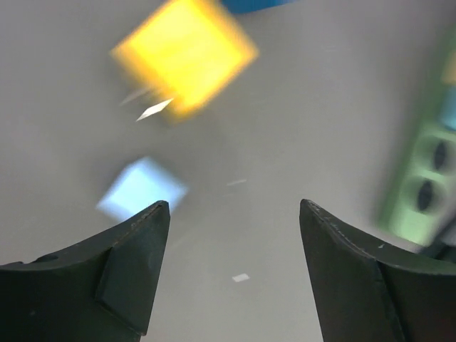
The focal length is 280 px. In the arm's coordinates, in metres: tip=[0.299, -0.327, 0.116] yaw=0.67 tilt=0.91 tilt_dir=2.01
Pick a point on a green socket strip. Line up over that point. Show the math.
Green socket strip: pixel (410, 214)
Where the gripper would land: (202, 193)
Error right in the picture ≈ 0.210 m
Error up in the picture ≈ -0.025 m
Picture right, in the arm's axes = (cos(yaw), sin(yaw)) = (cos(0.67), sin(0.67)) = (0.784, 0.621)
Picture up, in the arm's axes = (-sin(yaw), cos(yaw)) = (-0.621, 0.784)
Move = error right × picture right + error up × picture up = 0.210 × (0.784, 0.621) + (-0.025) × (-0.621, 0.784) = (0.180, 0.111) m
New position = tip + move = (0.299, -0.327) + (0.180, 0.111) = (0.479, -0.216) m
Distance to move = √(0.180² + 0.111²) = 0.211 m
Lined up before moving (within 0.02 m)? 0.211 ≥ 0.02, so no
